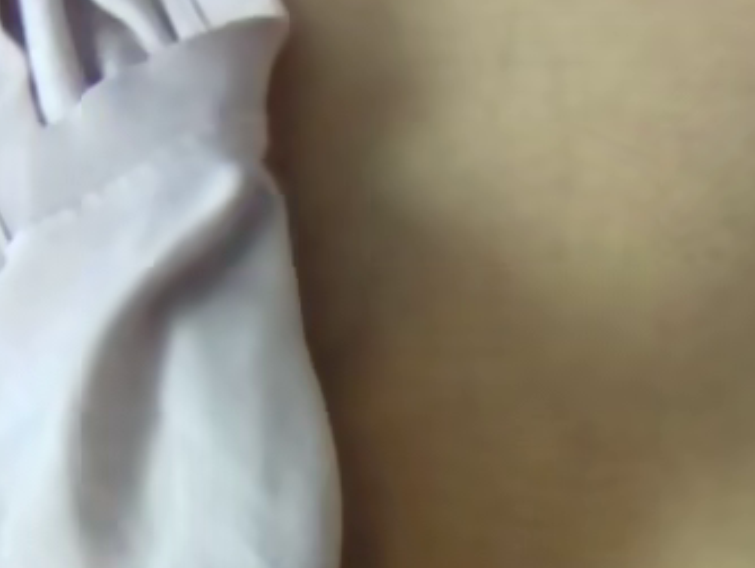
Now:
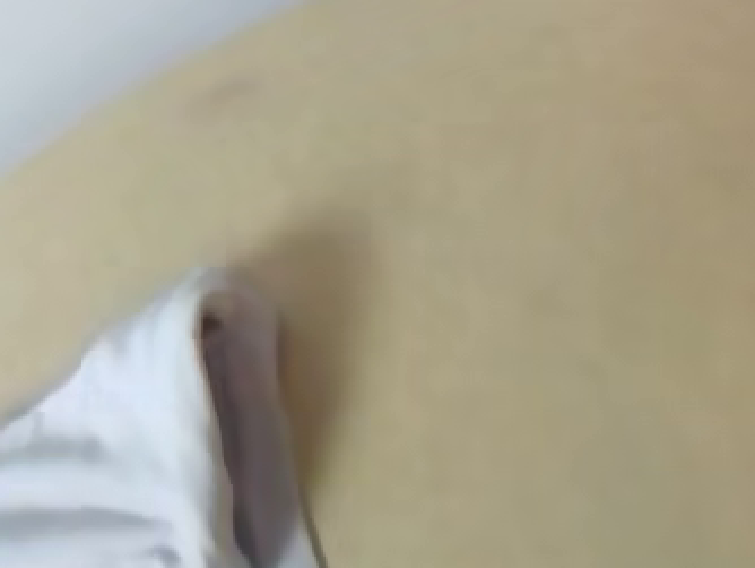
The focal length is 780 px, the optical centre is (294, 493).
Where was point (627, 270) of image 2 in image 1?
out of view
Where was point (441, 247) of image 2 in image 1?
out of view
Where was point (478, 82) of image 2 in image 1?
out of view
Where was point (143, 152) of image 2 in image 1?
out of view
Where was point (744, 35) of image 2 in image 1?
out of view
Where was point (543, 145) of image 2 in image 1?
out of view
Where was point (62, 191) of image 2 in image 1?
out of view
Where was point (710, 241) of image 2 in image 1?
out of view
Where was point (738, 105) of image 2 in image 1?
out of view
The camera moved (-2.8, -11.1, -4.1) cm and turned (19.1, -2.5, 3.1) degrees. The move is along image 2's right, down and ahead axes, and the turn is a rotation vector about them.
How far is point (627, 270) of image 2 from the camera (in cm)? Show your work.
Same point in image 1: out of view, so can't triangulate
Depth by eye ≈ 22.7 cm
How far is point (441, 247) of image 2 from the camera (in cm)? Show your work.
Same point in image 1: out of view, so can't triangulate
Depth by eye ≈ 25.6 cm
